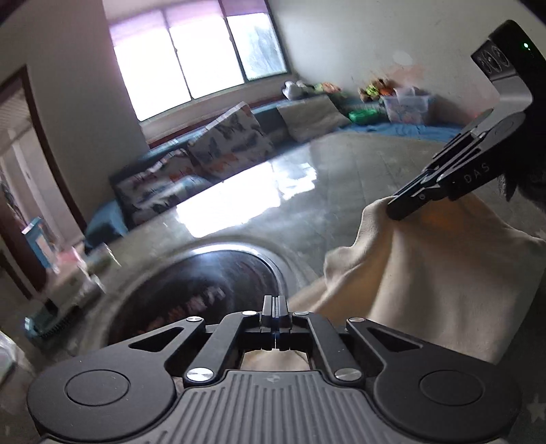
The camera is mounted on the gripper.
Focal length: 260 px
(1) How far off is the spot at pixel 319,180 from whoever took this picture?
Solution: 44.0 centimeters
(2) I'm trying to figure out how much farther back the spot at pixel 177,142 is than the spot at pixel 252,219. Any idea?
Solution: 142.9 centimeters
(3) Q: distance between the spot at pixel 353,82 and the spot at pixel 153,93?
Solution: 214.4 centimeters
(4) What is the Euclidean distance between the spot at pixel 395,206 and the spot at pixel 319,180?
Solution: 23.9 centimeters
